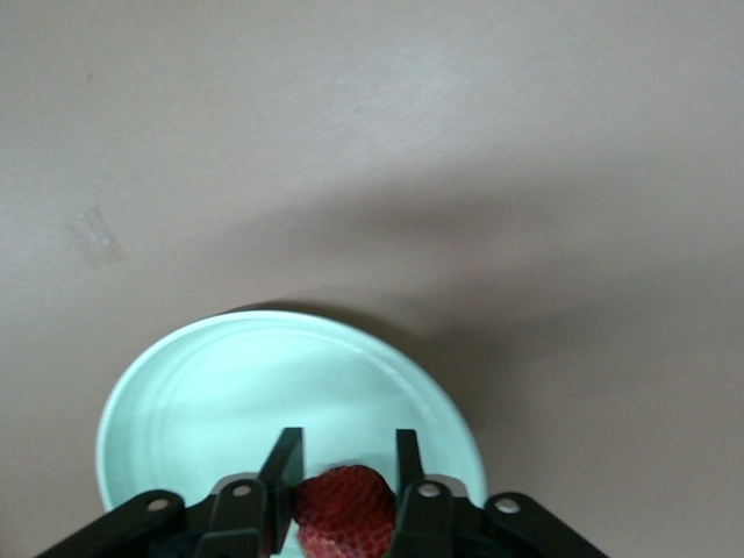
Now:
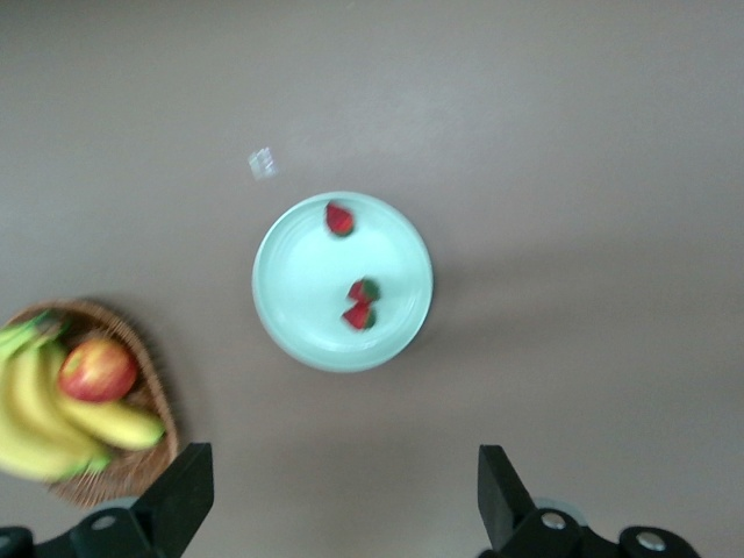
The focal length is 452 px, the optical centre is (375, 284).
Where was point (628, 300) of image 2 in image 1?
out of view
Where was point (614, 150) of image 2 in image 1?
out of view
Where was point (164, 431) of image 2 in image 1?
out of view
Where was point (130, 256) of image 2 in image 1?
out of view
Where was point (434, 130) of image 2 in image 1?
[473, 138]
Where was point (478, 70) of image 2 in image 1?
out of view
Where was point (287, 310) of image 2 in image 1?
hidden
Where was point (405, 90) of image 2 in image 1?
[397, 42]
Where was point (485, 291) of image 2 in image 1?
[596, 473]
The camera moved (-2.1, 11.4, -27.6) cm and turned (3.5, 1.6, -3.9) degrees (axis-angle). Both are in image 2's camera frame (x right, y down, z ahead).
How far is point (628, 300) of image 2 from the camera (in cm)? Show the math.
Same point in image 1: out of view, so can't triangulate
Depth ≈ 49.9 cm
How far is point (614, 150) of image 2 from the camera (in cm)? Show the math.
Same point in image 1: out of view, so can't triangulate
Depth ≈ 47.0 cm
